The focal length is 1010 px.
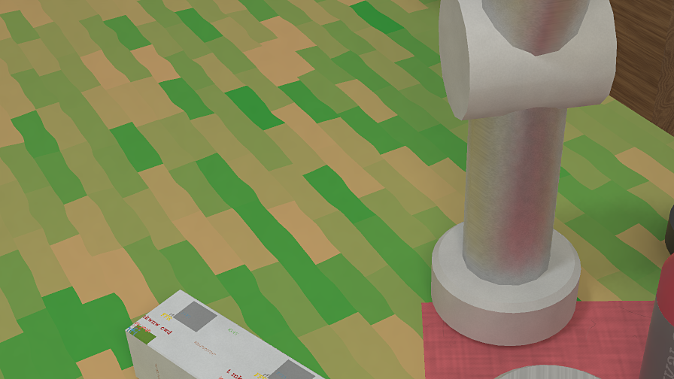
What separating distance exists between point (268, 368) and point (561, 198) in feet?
0.899

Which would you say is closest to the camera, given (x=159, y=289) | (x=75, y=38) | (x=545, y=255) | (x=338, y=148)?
(x=545, y=255)

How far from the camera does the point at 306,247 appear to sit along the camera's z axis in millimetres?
679

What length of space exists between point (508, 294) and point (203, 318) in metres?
0.176

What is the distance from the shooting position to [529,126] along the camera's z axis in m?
0.522

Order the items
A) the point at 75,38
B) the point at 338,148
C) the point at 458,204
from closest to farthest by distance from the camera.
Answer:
the point at 458,204 → the point at 338,148 → the point at 75,38

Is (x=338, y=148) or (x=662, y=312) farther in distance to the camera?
(x=338, y=148)

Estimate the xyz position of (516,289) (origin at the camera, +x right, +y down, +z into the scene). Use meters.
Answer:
(0.104, 0.058, 0.586)

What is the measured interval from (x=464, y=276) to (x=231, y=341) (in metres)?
0.144

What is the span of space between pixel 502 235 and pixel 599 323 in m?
0.096

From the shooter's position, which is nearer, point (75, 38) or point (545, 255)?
point (545, 255)

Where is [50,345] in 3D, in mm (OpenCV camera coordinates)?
(-175, 95, 615)

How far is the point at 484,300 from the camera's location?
1.906 feet

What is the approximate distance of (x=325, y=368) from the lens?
0.591 meters

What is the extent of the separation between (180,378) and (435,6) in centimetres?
51.6

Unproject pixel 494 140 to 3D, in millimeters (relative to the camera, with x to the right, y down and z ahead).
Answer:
(83, -26, 533)

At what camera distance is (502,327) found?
0.585 meters

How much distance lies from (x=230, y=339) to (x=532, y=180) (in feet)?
0.613

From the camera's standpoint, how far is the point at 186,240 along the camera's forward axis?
690 millimetres

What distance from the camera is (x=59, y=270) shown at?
0.670 m

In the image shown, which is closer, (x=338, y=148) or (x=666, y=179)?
(x=666, y=179)

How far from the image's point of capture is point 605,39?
1.615ft

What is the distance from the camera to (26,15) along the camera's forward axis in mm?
968
